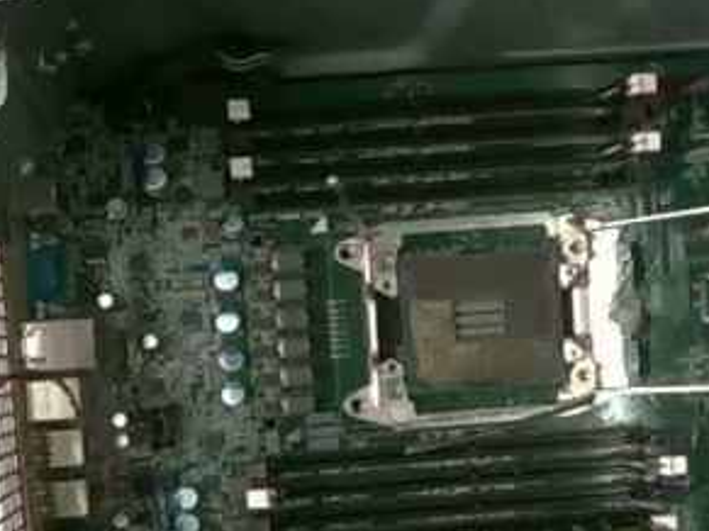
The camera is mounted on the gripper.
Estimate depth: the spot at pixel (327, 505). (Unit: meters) It's roughly 0.340 m from the lens.
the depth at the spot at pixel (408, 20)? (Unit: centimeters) Approximately 31.9 cm.
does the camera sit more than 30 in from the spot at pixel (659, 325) no
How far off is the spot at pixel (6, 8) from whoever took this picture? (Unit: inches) Its depth is about 8.3 in.
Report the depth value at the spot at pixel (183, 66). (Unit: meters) It's 0.334 m away.
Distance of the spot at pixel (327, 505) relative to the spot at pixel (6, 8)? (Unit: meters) ~0.204 m
